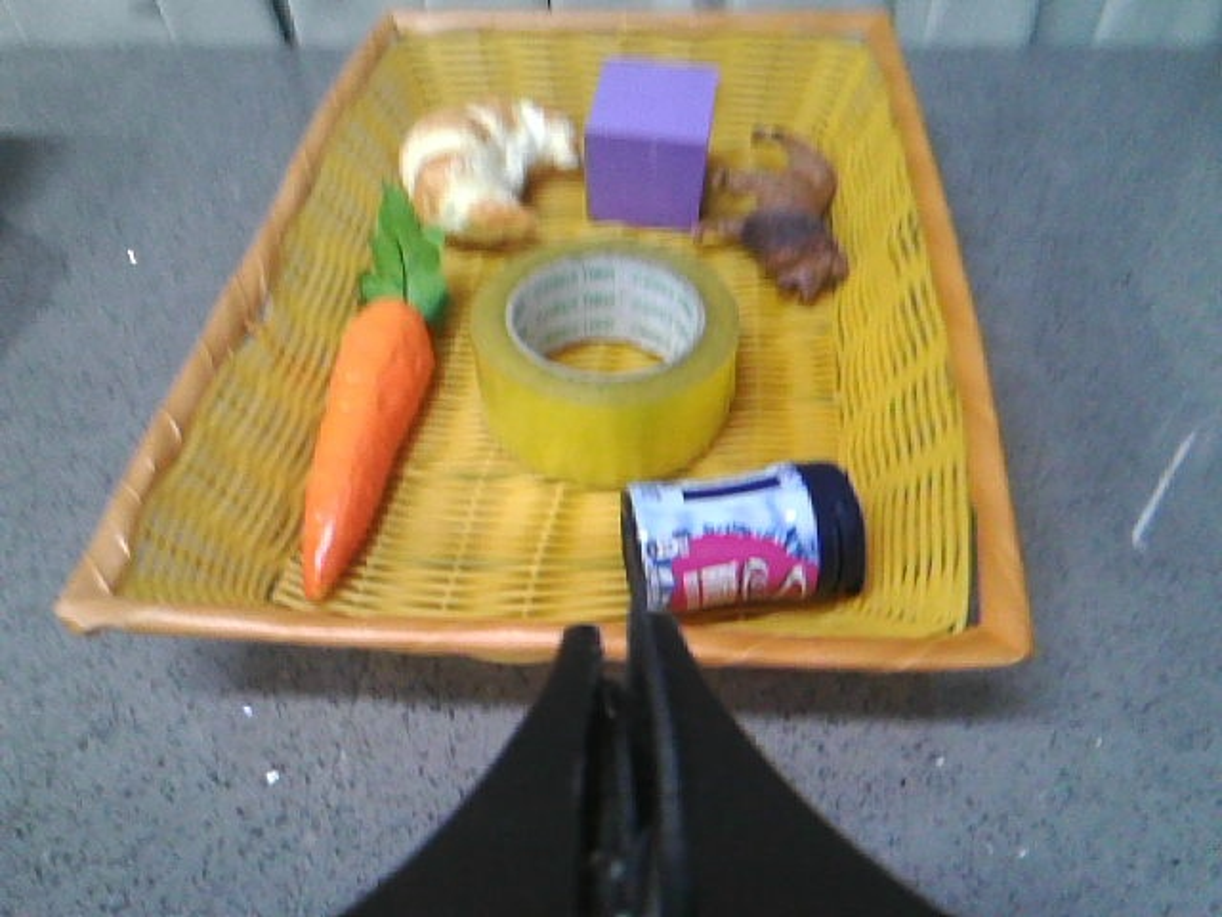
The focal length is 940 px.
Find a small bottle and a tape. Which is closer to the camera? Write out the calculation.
Small bottle: at (774, 533), depth ≈ 31.3 cm
Tape: at (587, 428), depth ≈ 35.6 cm
Compare the depths: 31.3 < 35.6
Closer: small bottle
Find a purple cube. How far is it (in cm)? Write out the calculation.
Position in the image: (652, 113)
Endpoints: (636, 225), (656, 62)
Span in the image = √((656 − 636)² + (225 − 62)²) = 164 px
Real span ≈ 8.2 cm
Distance from the camera = focal length × real span ÷ span in the image = 940 × 8.2 ÷ 164 = 47.0 cm
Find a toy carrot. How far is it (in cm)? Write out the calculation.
Position in the image: (384, 362)
Endpoints: (329, 386), (419, 412)
Span in the image = √((419 − 329)² + (412 − 386)²) = 94 px
Real span ≈ 3.8 cm
Distance from the camera = focal length × real span ÷ span in the image = 940 × 3.8 ÷ 94 = 38.0 cm
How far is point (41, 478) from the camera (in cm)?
40.9
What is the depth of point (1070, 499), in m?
0.384
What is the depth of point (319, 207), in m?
0.447
